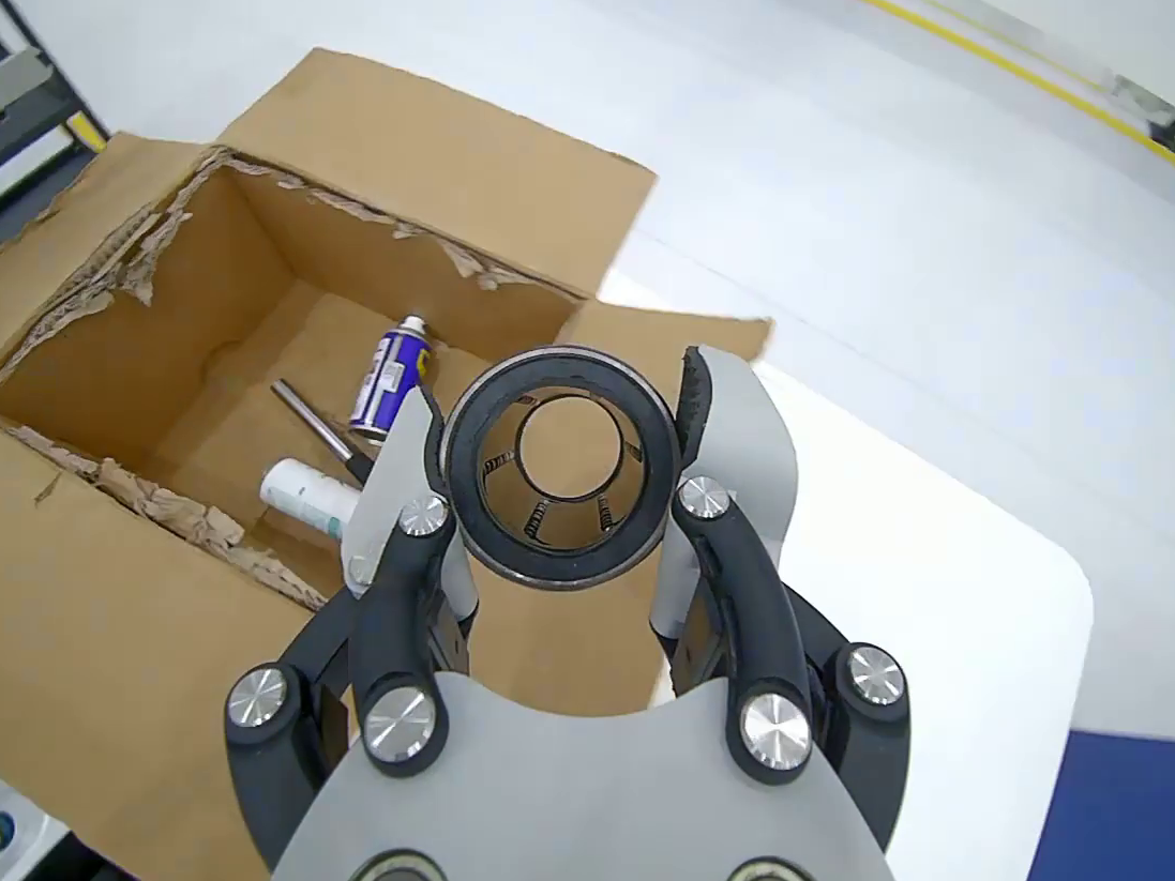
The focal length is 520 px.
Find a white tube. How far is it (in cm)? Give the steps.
Location: (307, 492)
Edge pixels: (295, 520), (319, 472)
Apparent size = √((319 − 295)² + (520 − 472)²) = 54 px
True size ≈ 3.7 cm
Distance = focal length × true size ÷ apparent size = 520 × 3.7 ÷ 54 = 35.6 cm
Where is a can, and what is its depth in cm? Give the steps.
Location: (392, 373)
Edge pixels: (370, 436), (417, 316)
Apparent size = √((417 − 370)² + (436 − 316)²) = 129 px
True size ≈ 11.1 cm
Distance = focal length × true size ÷ apparent size = 520 × 11.1 ÷ 129 = 44.7 cm
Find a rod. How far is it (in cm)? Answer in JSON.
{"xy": [311, 421], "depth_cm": 42.8}
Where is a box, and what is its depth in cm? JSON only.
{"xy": [113, 577], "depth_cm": 24.9}
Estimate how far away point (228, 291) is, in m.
0.424
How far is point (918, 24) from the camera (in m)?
2.208
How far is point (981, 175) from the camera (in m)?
1.797
